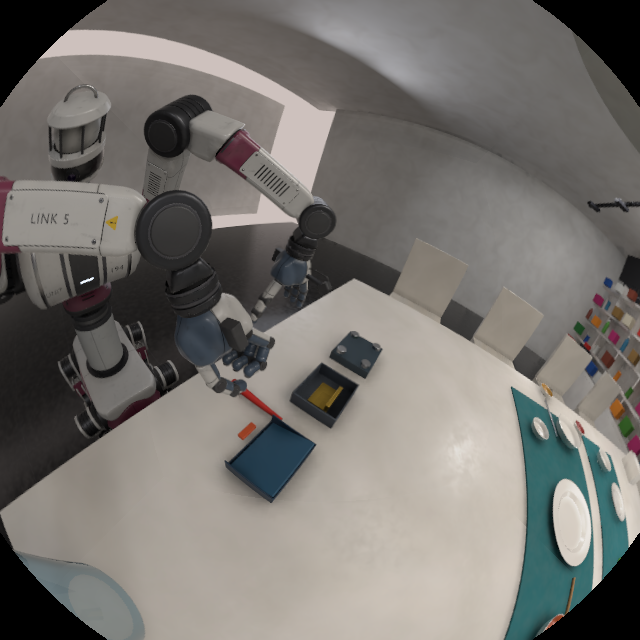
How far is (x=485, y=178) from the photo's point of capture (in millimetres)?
3064

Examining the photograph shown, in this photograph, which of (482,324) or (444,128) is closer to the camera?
(482,324)

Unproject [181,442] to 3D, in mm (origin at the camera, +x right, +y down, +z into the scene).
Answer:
(-276, 244, 358)

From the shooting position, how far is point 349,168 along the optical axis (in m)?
4.342

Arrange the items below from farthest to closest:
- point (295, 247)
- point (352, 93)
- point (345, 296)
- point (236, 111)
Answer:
point (236, 111)
point (352, 93)
point (345, 296)
point (295, 247)

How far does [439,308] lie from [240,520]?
6.889 feet

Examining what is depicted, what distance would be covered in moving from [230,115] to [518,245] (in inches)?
258.93

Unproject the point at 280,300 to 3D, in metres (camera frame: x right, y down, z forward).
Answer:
(-0.413, -0.204, 2.393)

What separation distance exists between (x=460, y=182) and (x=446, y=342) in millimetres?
4226

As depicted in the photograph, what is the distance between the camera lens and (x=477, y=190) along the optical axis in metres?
3.256

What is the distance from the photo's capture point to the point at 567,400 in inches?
84.96

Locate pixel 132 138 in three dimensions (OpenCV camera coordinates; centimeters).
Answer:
(-318.1, -307.9, 210.2)

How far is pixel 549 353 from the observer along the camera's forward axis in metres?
3.395

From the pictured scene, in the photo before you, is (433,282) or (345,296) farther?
(433,282)

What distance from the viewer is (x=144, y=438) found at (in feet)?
1.075

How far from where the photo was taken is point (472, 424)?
595 mm

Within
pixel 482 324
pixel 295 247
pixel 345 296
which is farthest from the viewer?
pixel 482 324

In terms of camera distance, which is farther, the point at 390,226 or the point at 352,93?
the point at 390,226

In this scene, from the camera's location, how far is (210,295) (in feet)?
0.687

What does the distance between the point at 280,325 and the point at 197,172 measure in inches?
194.93

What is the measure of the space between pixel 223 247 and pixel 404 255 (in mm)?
3540

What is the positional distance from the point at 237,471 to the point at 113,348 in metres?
0.643

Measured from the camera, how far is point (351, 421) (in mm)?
527
